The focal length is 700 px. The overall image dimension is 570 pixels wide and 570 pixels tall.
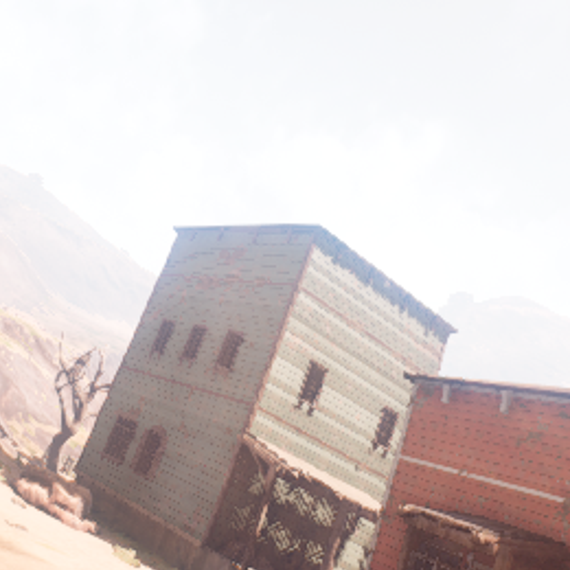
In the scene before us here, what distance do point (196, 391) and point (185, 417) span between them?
908 millimetres

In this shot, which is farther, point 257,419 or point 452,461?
point 257,419

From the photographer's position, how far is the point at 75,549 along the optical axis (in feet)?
57.3

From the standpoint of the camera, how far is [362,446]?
25.9 m

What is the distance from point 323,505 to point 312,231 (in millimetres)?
8741

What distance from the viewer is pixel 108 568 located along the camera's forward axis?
656 inches

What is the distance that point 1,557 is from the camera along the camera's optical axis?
1253 cm

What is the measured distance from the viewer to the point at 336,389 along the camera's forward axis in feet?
81.9

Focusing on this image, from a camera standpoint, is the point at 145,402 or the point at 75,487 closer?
the point at 75,487

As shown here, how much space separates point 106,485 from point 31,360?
27.6m

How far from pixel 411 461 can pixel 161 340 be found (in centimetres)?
1123

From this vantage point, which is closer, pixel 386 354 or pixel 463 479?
pixel 463 479

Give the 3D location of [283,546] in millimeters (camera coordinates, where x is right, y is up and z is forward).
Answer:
(-307, -7679, 23560)

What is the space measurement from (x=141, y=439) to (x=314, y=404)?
6.18 metres

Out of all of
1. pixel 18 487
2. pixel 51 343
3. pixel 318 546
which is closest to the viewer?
pixel 18 487

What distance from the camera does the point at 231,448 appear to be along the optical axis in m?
22.3

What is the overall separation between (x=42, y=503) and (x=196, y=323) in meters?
8.08

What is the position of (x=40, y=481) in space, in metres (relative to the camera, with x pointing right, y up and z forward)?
(-7.51, -5.74, 21.75)

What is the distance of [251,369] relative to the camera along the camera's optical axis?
2326 cm

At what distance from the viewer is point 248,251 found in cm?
2604

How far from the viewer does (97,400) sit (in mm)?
55895

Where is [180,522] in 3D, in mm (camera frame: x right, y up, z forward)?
(-3326, -6846, 22419)

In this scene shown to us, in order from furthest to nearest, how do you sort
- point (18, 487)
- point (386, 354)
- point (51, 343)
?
point (51, 343), point (386, 354), point (18, 487)
